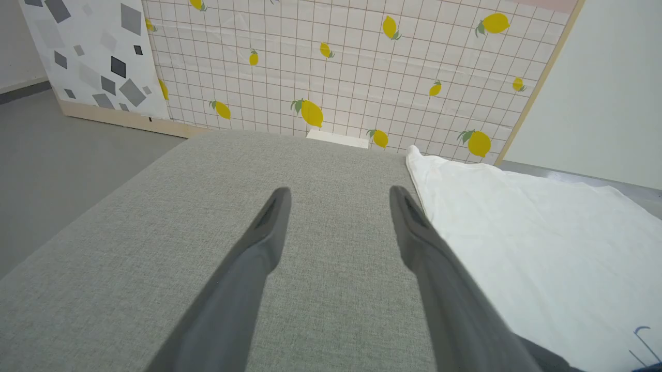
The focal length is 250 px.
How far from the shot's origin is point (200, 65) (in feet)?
2.883

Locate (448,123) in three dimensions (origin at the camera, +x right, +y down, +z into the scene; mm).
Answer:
(402, -181, 855)

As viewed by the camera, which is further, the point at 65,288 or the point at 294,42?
the point at 294,42

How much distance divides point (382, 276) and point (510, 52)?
818 millimetres

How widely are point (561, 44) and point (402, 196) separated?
3.014 ft

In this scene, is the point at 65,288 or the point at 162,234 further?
the point at 162,234

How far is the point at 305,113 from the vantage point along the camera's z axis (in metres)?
0.919

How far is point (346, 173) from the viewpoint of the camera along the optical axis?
346 millimetres

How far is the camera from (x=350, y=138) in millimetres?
925

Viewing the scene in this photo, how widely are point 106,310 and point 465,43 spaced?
914 millimetres

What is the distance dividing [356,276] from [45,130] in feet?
4.947

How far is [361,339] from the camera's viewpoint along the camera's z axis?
17.6cm

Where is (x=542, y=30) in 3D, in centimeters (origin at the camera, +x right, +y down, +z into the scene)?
(58.9, -40.3, 67.1)

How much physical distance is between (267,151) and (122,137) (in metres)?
1.027

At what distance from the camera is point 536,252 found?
0.829 ft

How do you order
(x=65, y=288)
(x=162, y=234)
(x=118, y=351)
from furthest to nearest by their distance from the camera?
(x=162, y=234) → (x=65, y=288) → (x=118, y=351)

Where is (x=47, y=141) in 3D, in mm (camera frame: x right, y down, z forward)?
(-1137, -143, 971)

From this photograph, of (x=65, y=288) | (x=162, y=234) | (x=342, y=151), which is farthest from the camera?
(x=342, y=151)

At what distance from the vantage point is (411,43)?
745 millimetres

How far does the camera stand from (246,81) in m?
0.886

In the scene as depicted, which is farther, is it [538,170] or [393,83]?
[538,170]

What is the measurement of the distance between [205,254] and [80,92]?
4.260 ft

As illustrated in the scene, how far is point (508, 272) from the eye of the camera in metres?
0.229
